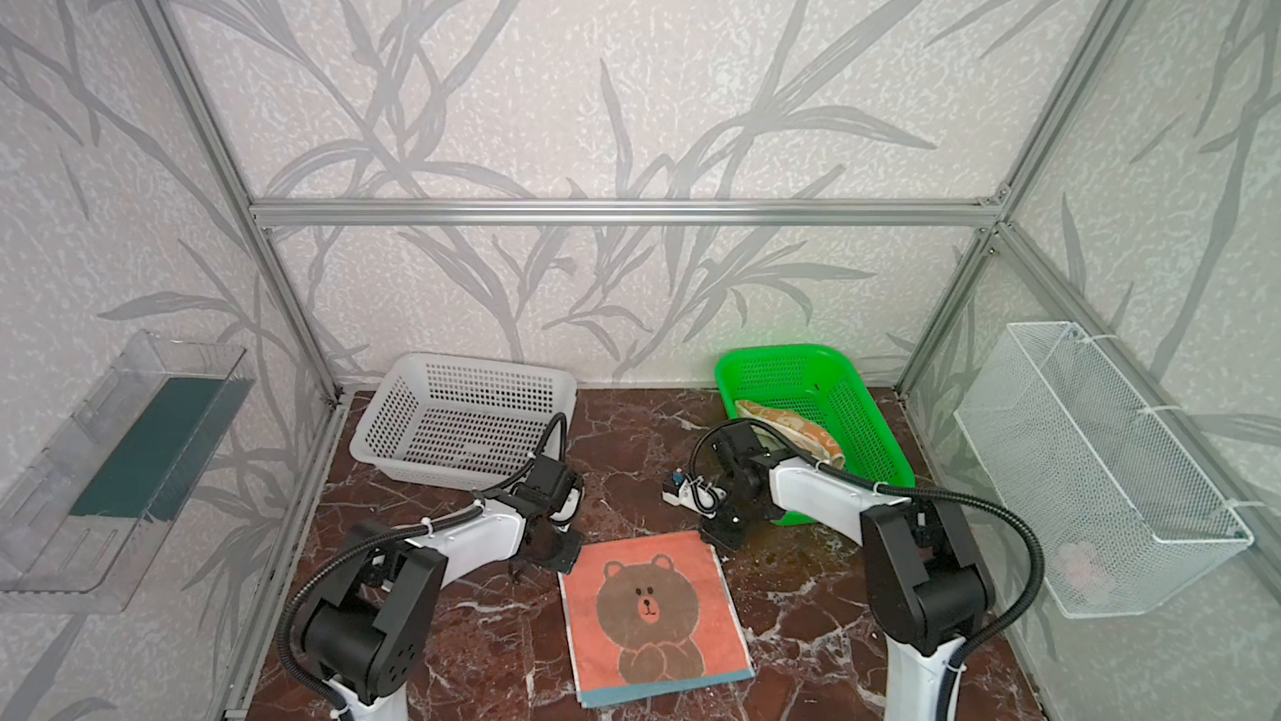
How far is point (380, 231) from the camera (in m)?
1.014
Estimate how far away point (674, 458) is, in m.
1.139
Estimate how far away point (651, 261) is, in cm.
107.0
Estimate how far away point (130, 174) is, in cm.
74.9
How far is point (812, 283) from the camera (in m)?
1.106
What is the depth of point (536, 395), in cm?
115.7
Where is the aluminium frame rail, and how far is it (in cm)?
(263, 212), 95.9 cm
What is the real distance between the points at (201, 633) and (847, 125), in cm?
120.1
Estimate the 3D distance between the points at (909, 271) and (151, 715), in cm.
135.3
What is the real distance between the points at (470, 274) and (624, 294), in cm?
28.1
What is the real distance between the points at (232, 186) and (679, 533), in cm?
88.3
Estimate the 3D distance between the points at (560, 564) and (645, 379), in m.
0.526
